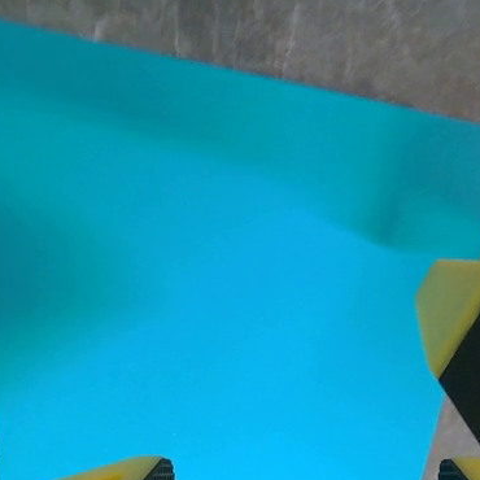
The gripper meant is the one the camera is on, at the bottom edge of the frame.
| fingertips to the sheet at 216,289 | 5.7 cm. |
